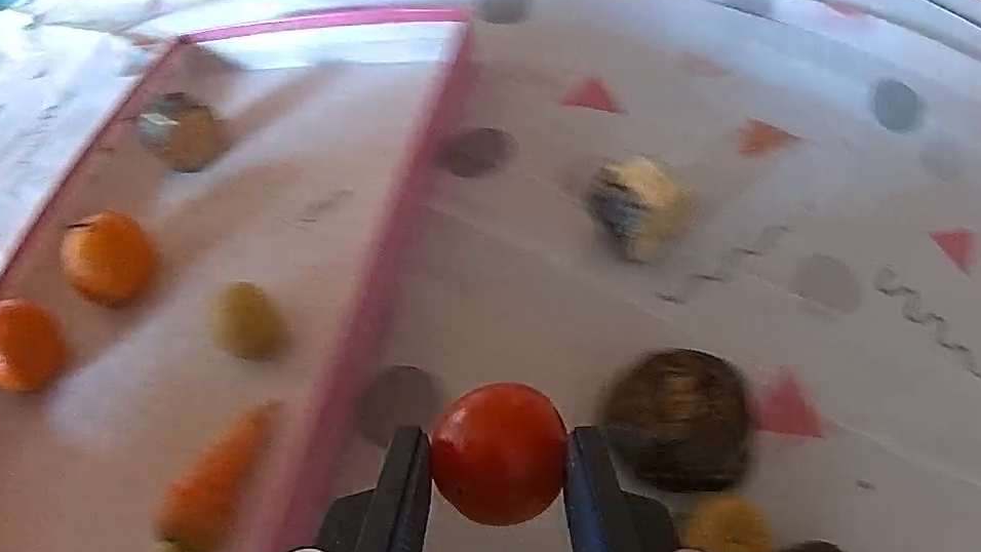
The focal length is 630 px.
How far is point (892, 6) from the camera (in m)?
0.313
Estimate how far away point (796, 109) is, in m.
0.284
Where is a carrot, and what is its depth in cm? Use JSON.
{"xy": [198, 502], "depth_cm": 17.2}
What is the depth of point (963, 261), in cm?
22.5
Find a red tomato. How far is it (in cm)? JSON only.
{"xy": [500, 441], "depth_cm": 11.0}
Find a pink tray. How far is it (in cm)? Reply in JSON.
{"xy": [335, 108], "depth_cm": 30.9}
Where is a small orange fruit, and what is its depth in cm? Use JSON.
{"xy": [107, 257], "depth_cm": 22.7}
